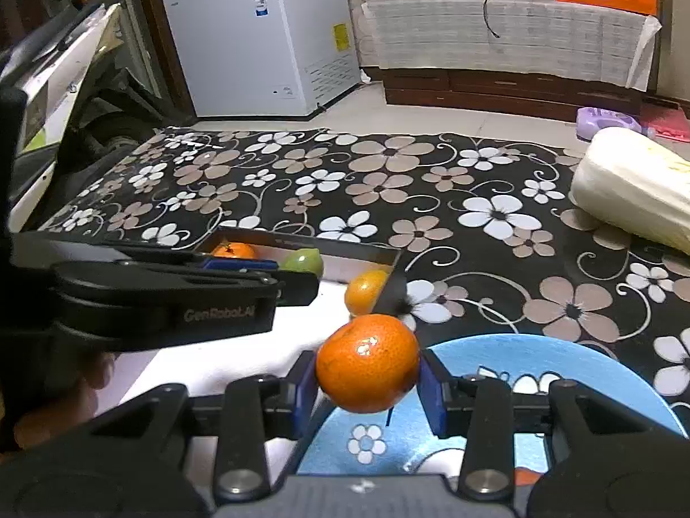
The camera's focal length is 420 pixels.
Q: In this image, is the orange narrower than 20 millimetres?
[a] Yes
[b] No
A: [b]
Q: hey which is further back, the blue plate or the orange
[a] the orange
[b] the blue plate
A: [b]
